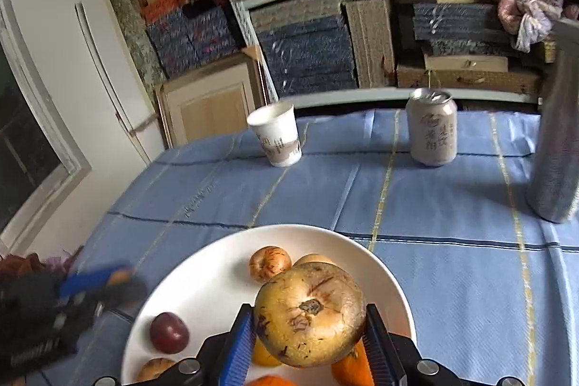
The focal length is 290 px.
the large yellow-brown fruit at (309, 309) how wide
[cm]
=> Just about 4.2 centimetres.
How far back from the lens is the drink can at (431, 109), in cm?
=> The drink can at (431, 109) sits about 29.8 centimetres away.
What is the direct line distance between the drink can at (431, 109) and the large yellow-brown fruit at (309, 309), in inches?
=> Just about 11.7 inches.
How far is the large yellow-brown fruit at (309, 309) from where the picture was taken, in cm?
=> Looks like 10.5 centimetres.
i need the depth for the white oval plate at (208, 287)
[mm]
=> 289 millimetres, roughly.
